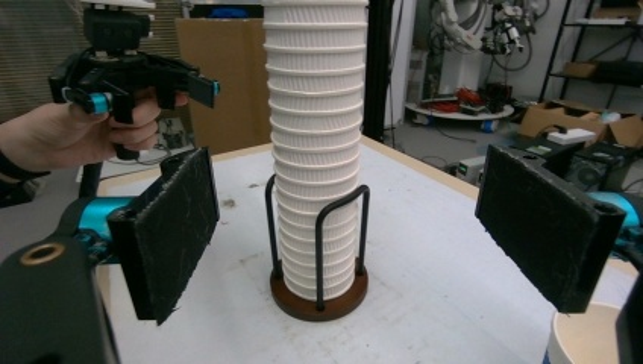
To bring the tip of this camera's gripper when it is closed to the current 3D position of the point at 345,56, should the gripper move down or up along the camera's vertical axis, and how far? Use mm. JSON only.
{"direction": "up", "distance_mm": 95}

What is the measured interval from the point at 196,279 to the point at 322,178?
20.9 cm

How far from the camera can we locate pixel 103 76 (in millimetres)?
281

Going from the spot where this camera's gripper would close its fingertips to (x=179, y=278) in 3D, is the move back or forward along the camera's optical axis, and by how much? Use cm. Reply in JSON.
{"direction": "back", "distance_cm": 3.1}

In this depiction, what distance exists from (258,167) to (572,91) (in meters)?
3.294

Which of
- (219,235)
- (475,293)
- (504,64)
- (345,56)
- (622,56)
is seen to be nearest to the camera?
(345,56)

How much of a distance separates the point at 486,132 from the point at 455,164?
0.984 metres

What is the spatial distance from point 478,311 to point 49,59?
2706 millimetres

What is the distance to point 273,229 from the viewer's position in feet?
1.083

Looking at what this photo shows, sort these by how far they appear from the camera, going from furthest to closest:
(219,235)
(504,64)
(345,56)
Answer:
(504,64), (219,235), (345,56)

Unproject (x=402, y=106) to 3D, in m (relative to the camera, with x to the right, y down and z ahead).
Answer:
(0.656, -0.602, 2.667)

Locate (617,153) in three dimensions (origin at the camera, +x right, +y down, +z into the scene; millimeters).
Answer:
(1322, -122, 1459)

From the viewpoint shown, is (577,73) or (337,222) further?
(577,73)

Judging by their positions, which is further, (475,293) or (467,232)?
(467,232)

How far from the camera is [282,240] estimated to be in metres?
0.319

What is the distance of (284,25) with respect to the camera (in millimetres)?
221

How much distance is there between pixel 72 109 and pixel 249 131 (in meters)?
1.833

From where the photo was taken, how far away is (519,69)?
10.093ft

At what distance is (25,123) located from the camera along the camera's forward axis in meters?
0.305

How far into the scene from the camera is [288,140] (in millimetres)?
260

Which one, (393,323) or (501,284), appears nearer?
(393,323)

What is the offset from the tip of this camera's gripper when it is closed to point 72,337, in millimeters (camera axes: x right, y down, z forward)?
(-43, 15, -68)

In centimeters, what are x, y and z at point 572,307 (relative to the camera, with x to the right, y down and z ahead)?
(5.3, 2.7, 6.9)

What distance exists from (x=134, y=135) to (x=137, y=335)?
0.195 m

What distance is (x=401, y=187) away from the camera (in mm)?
563

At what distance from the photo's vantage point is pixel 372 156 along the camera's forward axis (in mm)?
688

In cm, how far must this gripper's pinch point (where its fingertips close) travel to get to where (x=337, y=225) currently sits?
18.3
